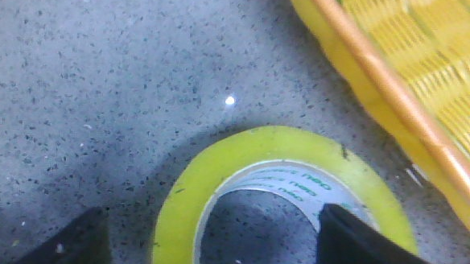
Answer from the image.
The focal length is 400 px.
> to get to the tape, which way does the gripper go and how far on each axis
I need it in centimeters. Count left and up and forward as positive.
-3.8, +0.1, +5.9
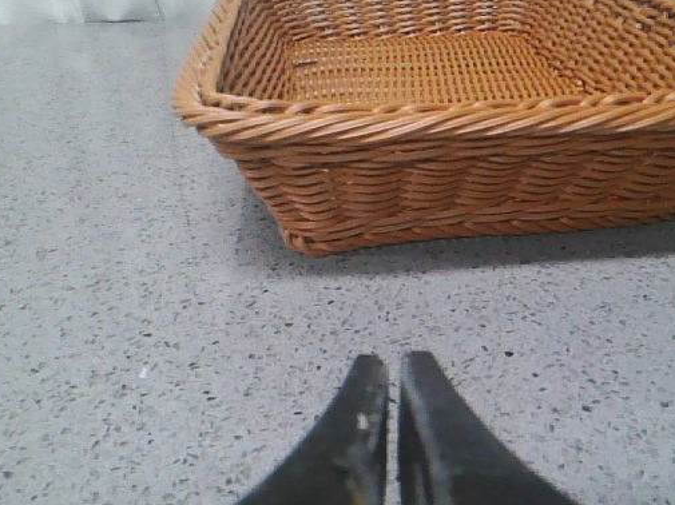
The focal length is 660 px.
> to get to the brown wicker basket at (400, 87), which way does the gripper go and how far on each axis
I need it in centimeters. Positive means left and up and forward.
-1.0, +2.0, +31.8
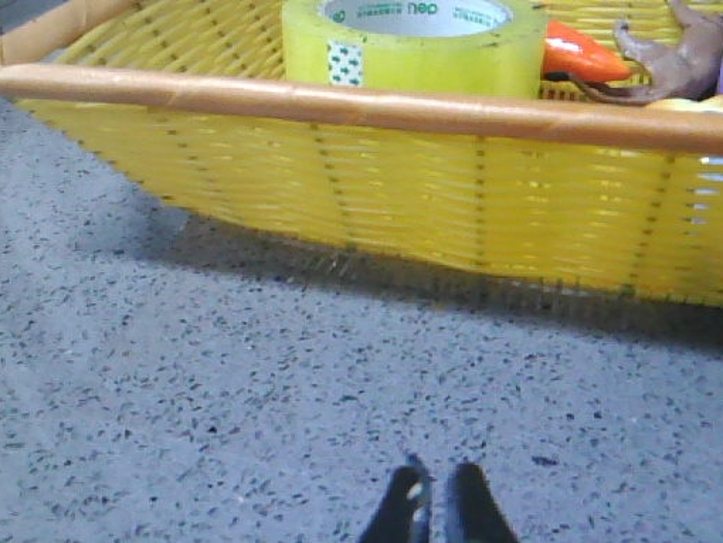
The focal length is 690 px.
> to get to the tape, which way does the gripper go and how far on each axis
I need it in centimeters. Positive means left and up and forward.
+0.1, +7.7, +17.2
